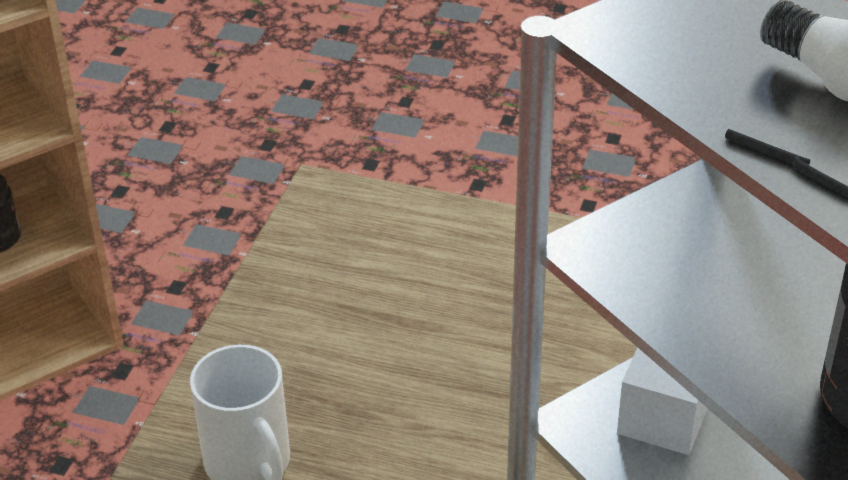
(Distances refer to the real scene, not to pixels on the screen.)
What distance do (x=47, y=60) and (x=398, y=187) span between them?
724 millimetres

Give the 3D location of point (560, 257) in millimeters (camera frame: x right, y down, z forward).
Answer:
(83, 11, 941)

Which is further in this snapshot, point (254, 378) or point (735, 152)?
point (254, 378)

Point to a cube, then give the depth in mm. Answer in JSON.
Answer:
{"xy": [657, 407], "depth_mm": 1011}

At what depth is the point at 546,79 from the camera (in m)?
0.860

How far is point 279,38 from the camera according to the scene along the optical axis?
3247 millimetres

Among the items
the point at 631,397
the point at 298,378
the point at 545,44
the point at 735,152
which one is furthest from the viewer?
the point at 298,378

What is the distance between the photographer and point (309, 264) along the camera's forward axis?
1.662m

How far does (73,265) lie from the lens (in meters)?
2.591

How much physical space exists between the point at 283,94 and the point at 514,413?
6.962ft

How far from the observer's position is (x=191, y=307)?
8.632ft

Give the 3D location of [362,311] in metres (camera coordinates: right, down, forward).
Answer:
(-0.064, 0.074, 1.606)

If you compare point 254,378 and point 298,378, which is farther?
point 298,378

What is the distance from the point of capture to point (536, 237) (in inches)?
36.82

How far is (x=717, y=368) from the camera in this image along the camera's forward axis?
86.8cm

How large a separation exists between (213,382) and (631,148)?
5.432 ft

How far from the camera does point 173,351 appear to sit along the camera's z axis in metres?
2.552

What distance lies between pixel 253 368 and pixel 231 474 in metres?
0.099
